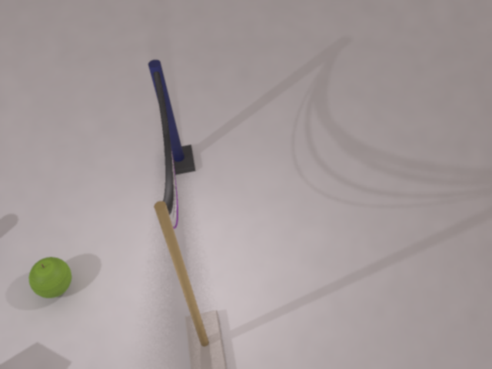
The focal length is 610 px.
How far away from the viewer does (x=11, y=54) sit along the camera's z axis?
5.196ft

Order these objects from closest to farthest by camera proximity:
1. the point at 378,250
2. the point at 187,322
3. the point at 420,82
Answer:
the point at 187,322
the point at 378,250
the point at 420,82

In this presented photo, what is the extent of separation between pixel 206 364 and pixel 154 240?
0.928 feet

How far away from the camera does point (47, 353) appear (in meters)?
1.04

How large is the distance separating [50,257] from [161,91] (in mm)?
358

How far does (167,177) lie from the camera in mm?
914

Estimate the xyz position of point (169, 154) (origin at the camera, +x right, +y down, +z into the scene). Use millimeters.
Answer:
(-125, -49, 988)

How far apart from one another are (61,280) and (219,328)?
294 millimetres

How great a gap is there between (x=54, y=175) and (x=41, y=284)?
1.027ft

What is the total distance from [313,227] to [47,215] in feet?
1.76

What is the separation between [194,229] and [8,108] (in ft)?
1.98

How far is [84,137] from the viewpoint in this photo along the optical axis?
1361mm

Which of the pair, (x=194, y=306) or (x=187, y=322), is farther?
(x=187, y=322)

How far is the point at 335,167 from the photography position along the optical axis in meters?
1.24

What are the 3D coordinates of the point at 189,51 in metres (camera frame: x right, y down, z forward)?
(-0.142, -0.335, 1.525)

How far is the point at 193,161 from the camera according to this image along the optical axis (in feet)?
4.16

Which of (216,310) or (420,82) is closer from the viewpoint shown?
(216,310)

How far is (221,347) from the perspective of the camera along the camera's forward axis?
1.00 m

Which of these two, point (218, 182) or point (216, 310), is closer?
point (216, 310)

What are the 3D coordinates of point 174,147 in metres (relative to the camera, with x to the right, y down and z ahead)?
(-0.146, -0.074, 1.236)

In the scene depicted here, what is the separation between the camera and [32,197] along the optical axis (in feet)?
4.14

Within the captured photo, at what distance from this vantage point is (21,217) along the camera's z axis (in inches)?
48.48

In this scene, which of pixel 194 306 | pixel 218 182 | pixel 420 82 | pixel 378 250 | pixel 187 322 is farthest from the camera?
pixel 420 82
